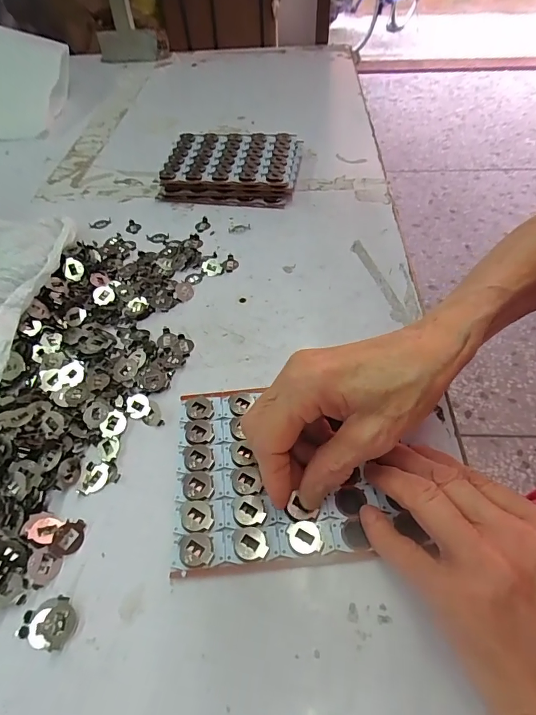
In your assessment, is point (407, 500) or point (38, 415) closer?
point (407, 500)

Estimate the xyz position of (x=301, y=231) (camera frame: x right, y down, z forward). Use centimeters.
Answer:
(3.4, -12.8, 41.1)

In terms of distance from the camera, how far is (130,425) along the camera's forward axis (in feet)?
0.901

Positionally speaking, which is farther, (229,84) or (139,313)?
(229,84)

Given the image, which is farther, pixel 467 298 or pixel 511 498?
pixel 467 298

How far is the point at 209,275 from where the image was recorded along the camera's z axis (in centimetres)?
37.1

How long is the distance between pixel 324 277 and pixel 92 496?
25.2cm

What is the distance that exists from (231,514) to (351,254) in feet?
0.850

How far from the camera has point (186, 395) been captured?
285 millimetres

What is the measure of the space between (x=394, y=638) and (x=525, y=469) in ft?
3.540

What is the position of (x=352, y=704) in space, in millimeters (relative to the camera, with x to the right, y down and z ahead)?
(38, 156, 180)

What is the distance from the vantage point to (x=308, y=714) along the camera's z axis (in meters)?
0.178

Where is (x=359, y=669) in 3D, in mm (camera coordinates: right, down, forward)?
(42, 145, 187)

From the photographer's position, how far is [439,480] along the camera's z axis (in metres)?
0.209

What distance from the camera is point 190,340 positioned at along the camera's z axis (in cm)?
32.3

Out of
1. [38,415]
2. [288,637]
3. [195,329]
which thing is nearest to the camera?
[288,637]

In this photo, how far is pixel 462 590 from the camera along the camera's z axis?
168 millimetres

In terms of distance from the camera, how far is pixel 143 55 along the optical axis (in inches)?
31.01

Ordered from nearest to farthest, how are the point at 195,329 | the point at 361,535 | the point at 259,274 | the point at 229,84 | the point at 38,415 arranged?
the point at 361,535, the point at 38,415, the point at 195,329, the point at 259,274, the point at 229,84

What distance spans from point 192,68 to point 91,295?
26.85 inches

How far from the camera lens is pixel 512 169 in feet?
6.797

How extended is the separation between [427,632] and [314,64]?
916 millimetres
